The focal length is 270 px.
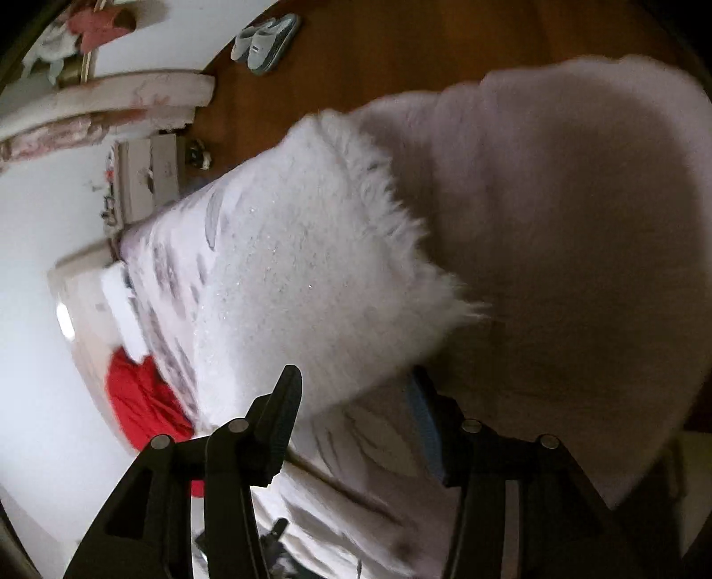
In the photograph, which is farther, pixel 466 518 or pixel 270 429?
pixel 270 429

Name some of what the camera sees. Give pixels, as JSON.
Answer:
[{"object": "bed cover", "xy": [556, 222]}, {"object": "box", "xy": [147, 177]}, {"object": "cardigan", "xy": [321, 276]}]

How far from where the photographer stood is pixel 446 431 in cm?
7.3

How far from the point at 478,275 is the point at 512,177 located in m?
0.043

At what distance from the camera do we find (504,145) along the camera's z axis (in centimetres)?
8.3

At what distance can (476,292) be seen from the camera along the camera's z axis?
0.346 ft

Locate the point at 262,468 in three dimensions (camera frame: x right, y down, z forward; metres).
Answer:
(-0.024, 0.045, 0.063)

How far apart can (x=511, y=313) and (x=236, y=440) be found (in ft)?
0.358

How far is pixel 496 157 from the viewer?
0.087 meters

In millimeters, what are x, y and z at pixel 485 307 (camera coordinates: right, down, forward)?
(56, 1, 105)

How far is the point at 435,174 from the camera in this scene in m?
0.104

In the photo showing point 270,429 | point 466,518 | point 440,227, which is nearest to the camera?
point 466,518

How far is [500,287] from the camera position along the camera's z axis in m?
0.099

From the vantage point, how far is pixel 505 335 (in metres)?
0.102

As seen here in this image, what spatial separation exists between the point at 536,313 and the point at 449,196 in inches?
2.36

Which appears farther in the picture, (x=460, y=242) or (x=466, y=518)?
(x=460, y=242)

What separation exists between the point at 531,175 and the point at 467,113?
37mm

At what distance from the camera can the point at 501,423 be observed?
0.343 ft
